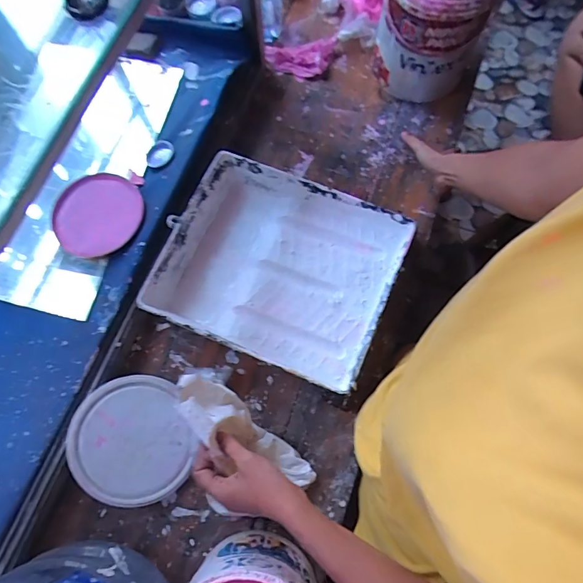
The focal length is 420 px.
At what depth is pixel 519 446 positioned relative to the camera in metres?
0.210

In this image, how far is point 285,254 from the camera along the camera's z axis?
679 millimetres

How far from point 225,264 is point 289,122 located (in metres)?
0.308

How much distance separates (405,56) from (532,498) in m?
0.718

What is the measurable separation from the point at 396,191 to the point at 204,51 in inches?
17.18

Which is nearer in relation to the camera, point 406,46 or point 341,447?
point 341,447

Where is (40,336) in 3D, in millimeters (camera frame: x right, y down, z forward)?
(-389, 71, 632)

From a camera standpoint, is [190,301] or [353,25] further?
[353,25]

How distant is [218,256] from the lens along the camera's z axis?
2.304 ft

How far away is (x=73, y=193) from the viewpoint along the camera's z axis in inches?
26.34

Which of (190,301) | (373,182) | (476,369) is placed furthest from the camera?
(373,182)

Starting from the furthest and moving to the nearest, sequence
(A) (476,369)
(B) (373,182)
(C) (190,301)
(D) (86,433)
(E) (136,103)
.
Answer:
1. (E) (136,103)
2. (B) (373,182)
3. (C) (190,301)
4. (D) (86,433)
5. (A) (476,369)

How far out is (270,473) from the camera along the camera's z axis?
1.381 feet

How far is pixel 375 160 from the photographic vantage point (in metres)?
0.762

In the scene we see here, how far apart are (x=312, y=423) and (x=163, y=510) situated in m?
0.251

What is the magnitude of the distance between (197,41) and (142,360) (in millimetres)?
596

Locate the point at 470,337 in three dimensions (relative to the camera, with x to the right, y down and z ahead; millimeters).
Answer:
(123, 32, 288)

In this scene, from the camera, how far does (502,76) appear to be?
170.8 centimetres

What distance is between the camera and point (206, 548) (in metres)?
0.571

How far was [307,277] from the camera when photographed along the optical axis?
662 mm

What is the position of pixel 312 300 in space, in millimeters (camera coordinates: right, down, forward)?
(31, 16, 648)

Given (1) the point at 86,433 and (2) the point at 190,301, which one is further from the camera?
(2) the point at 190,301

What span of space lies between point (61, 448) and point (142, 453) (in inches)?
4.42
